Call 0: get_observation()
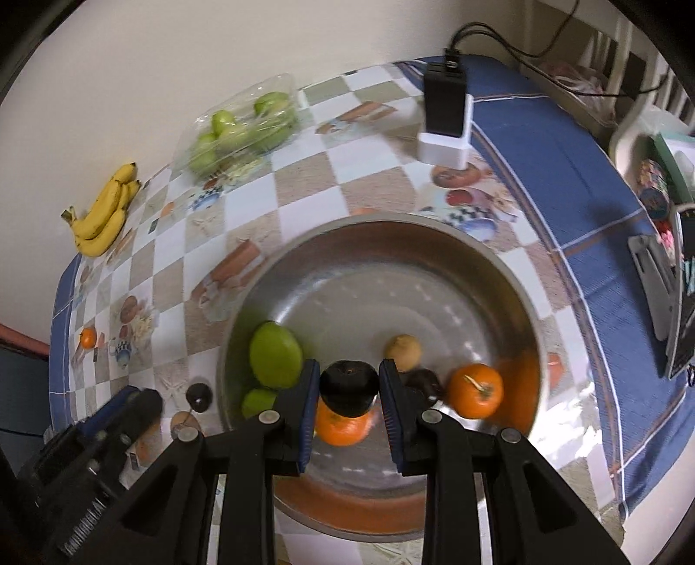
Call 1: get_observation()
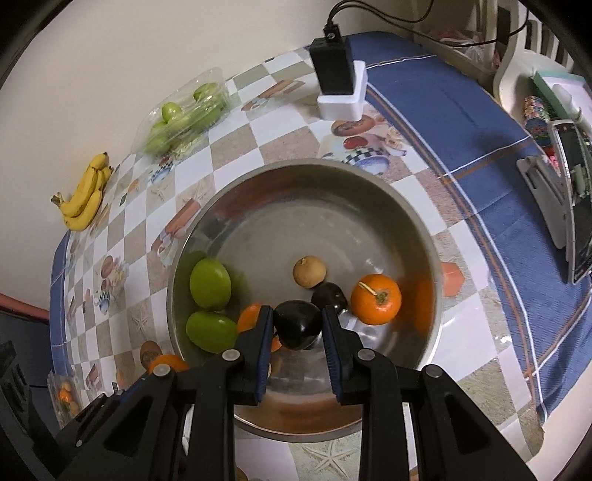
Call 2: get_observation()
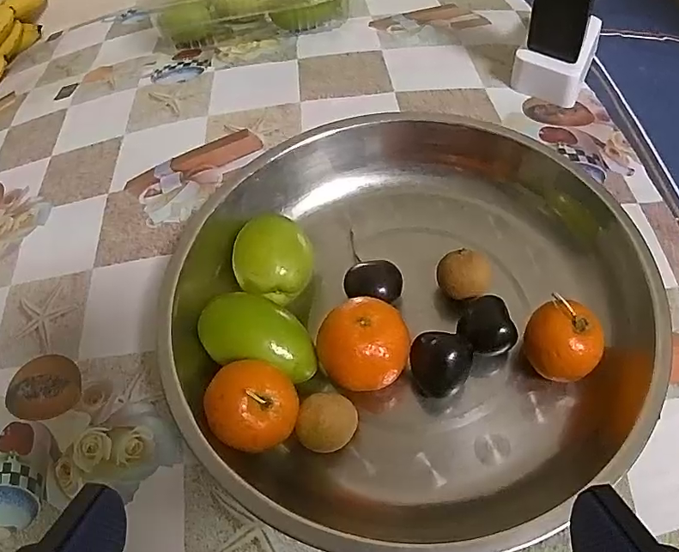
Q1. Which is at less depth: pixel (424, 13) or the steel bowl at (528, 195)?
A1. That would be the steel bowl at (528, 195).

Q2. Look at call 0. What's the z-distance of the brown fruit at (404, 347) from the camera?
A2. Close to 168 millimeters.

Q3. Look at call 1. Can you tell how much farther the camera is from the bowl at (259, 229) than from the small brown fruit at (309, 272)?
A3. It's 48 millimeters farther away.

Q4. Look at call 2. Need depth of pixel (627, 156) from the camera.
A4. The depth is 311 millimeters.

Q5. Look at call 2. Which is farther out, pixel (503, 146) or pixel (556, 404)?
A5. It's pixel (503, 146).

